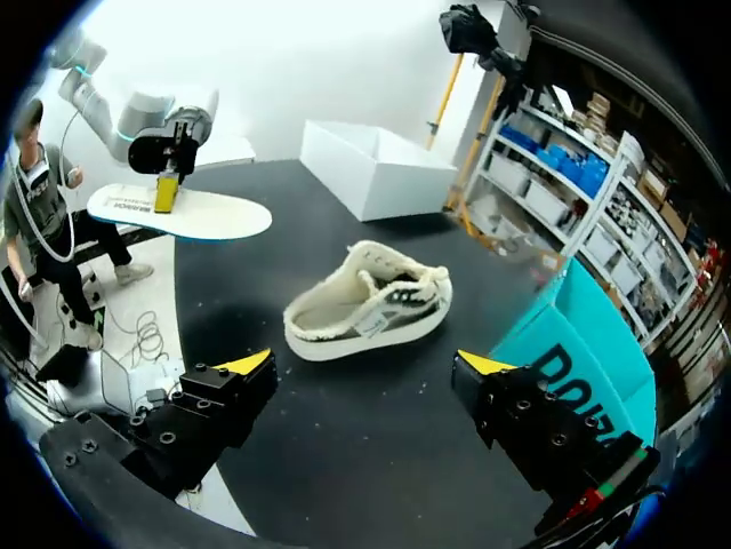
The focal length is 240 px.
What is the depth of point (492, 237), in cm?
215.7
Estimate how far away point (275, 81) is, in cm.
104.9
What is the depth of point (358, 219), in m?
0.53
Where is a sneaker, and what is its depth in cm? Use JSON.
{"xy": [384, 300], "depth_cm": 25.9}
